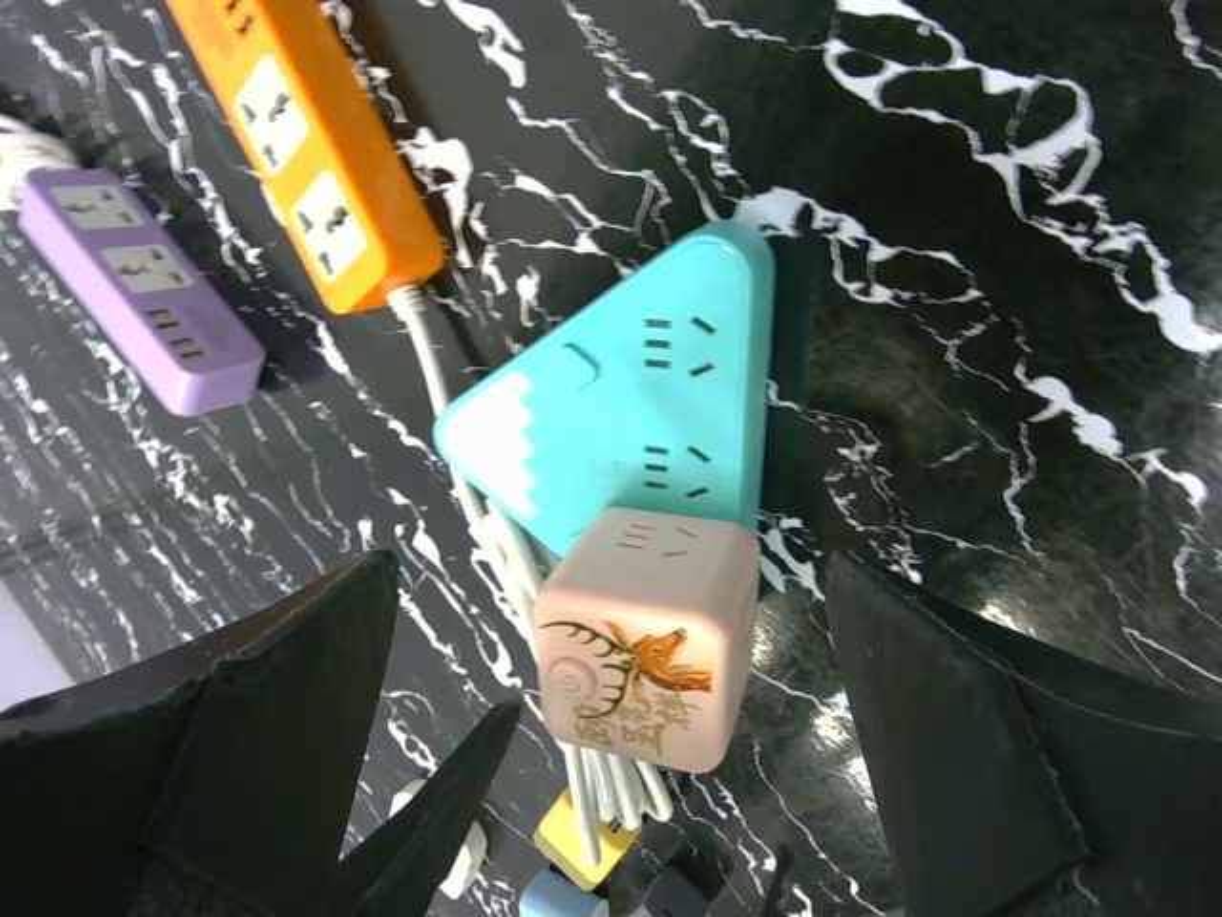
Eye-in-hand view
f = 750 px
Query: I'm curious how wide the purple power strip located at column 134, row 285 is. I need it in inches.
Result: 2 inches.
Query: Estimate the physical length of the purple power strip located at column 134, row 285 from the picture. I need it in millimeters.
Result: 163 millimeters.
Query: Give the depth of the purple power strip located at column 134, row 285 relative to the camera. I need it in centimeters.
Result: 39 centimeters.
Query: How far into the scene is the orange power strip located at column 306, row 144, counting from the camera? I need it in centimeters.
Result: 29 centimeters.
